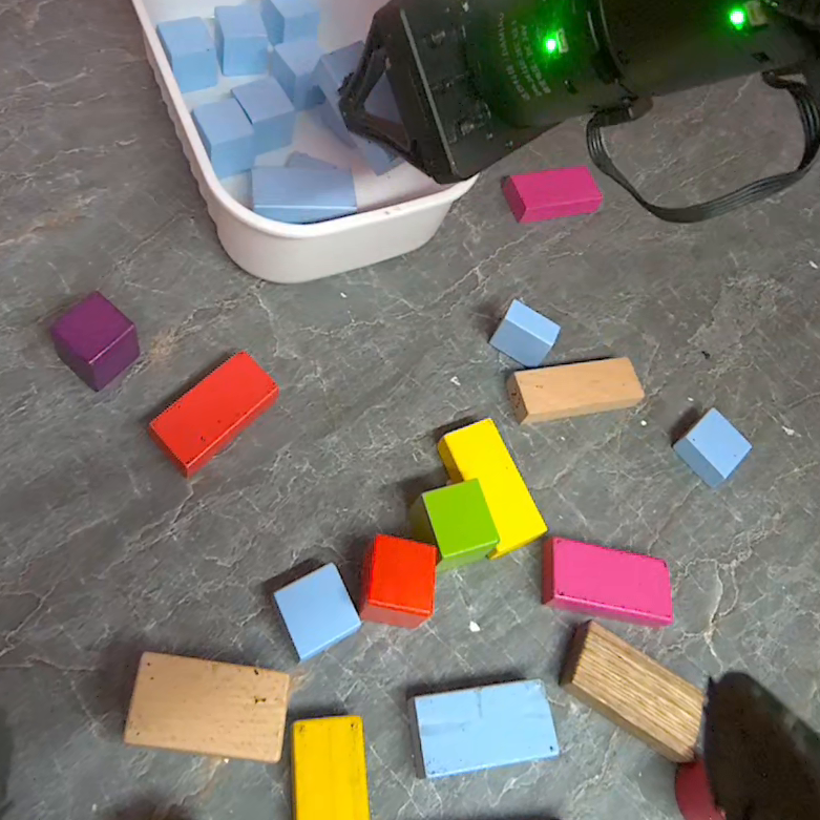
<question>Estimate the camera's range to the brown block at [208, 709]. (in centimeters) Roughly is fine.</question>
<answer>27 centimeters.</answer>
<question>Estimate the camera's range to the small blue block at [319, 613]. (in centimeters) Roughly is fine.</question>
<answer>31 centimeters.</answer>
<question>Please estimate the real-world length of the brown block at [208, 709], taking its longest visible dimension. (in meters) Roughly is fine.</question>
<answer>0.06 meters.</answer>
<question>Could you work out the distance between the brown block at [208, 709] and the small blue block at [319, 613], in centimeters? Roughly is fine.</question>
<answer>6 centimeters.</answer>
